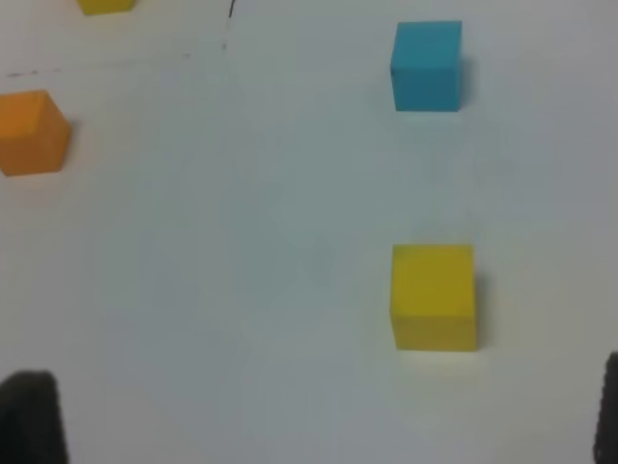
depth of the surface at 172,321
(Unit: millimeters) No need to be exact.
Close to 417 mm.
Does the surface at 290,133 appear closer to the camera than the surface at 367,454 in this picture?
nope
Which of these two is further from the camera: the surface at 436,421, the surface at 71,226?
That would be the surface at 71,226.
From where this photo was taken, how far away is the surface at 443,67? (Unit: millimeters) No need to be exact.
It's 440 mm away.
